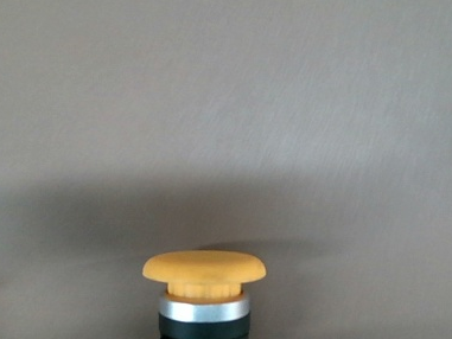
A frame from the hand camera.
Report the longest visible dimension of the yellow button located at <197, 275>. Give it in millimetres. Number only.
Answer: 40
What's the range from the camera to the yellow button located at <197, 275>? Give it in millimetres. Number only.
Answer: 145
